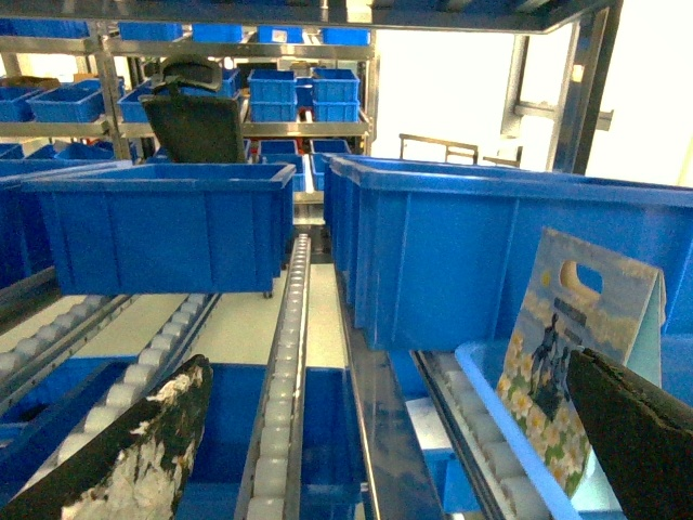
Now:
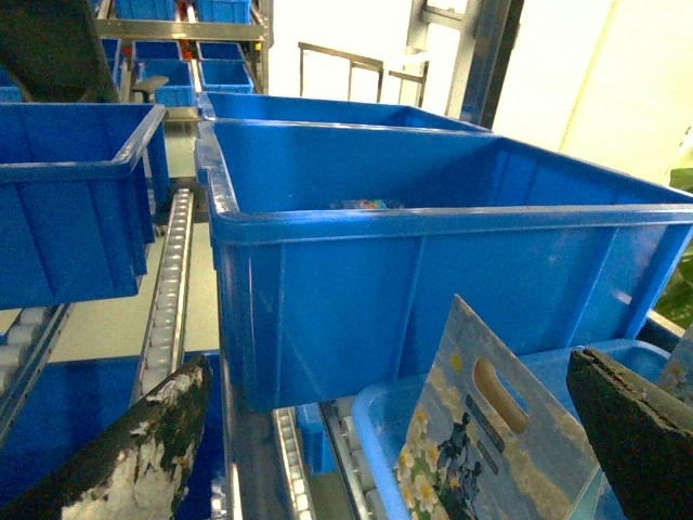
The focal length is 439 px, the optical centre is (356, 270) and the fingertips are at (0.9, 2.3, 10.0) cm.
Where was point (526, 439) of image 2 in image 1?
[602, 300]
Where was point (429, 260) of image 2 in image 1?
[522, 221]
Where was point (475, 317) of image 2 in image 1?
[560, 235]
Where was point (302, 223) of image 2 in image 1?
[423, 175]
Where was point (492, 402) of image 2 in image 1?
[575, 291]
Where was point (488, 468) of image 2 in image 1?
[574, 344]
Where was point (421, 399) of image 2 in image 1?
[517, 324]
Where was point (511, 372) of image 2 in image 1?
[588, 256]
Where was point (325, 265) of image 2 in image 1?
[438, 214]
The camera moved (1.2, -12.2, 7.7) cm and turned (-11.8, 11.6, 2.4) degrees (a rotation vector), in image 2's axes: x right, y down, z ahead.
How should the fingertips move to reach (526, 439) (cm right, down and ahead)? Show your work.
In image 1: (602, 300)
Lens distortion: small
Without the rotation = (602, 300) rotated by (11.8, -11.6, -2.4) degrees = (496, 202)
Parallax in y = 202 - 439 = -237 px
Pixels from centre = 202 - 270 = -68 px
Depth = (focal length * move down - pixels from centre * move ahead) / parallax = (439 * (-12.2) - (-68) * 7.7) / (-237) = (-5355.8 - (-523.6)) / (-237) = -4832.2 / (-237) = 20.4 cm
Right of the camera: about 8.0 cm
Down from the camera: about 8.0 cm
From the fingertips = (right, down, depth) - fingertips = (8.0, 8.0, 20.4) - (0.9, 2.3, 10.0) = (7.1, 5.7, 10.4) cm
Would the fingertips close on that exact spot? no
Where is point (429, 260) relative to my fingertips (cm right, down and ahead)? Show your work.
In image 1: (522, 221)
Lens distortion: small
Without the rotation = (522, 221) rotated by (11.8, -11.6, -2.4) degrees = (427, 126)
Parallax in y = 126 - 260 = -134 px
Pixels from centre = 126 - 270 = -144 px
Depth = (focal length * move down - pixels from centre * move ahead) / parallax = (439 * (-12.2) - (-144) * 7.7) / (-134) = (-5355.8 - (-1108.8)) / (-134) = -4247 / (-134) = 31.7 cm
Right of the camera = (x - centre x) * depth / focal length = (429 - 356) * 31.7 / 439 = 5.3 cm
Down from the camera = (y - centre y) * depth / focal length = (260 - 270) * 31.7 / 439 = -0.7 cm
From the fingertips = (right, down, depth) - fingertips = (5.3, -0.7, 31.7) - (0.9, 2.3, 10.0) = (4.4, -3.0, 21.7) cm
Would the fingertips close on that exact spot? no
